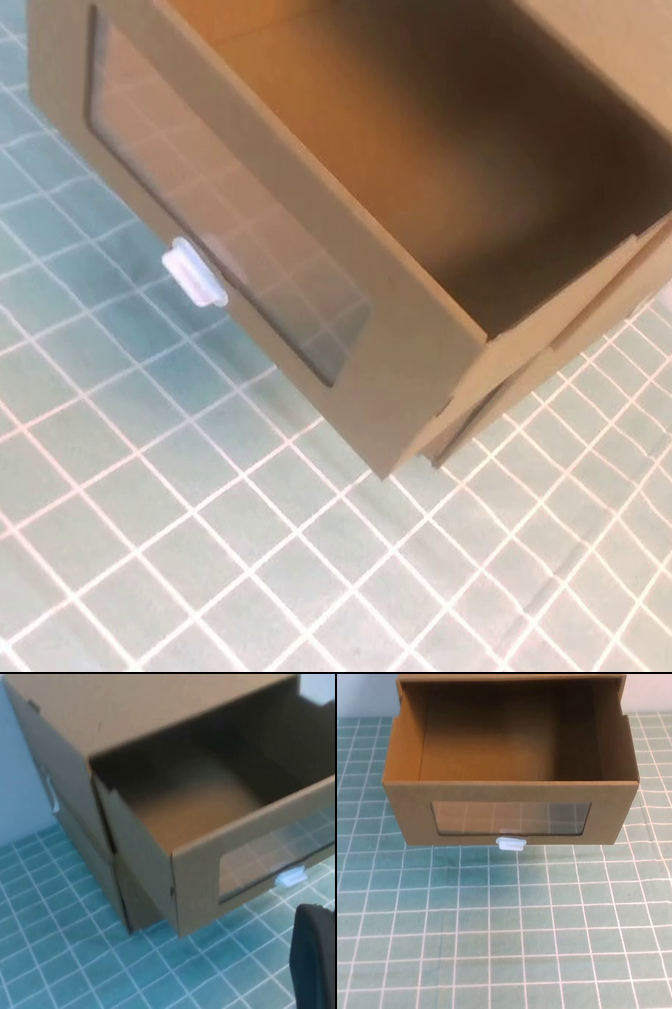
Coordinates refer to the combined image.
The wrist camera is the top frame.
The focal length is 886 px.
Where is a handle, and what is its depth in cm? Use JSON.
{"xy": [196, 276], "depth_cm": 42.8}
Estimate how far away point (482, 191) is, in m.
0.574
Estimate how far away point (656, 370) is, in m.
0.774
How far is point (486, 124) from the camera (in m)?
0.609
